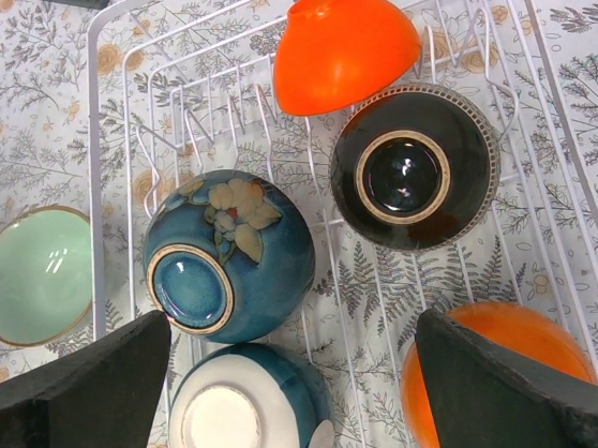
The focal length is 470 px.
the black bowl located at [415, 160] distance to camera (millimeters): 259
the mint green bowl located at [33, 304] left/right from fingers (millimeters): 221 left
finger-to-dish rack located at [197, 122] gap (millimeters): 351
left or right from the jaws to the black bowl located at [415, 160]: right
approach-axis distance from fingertips to the mint green bowl located at [33, 304] (millimeters): 141
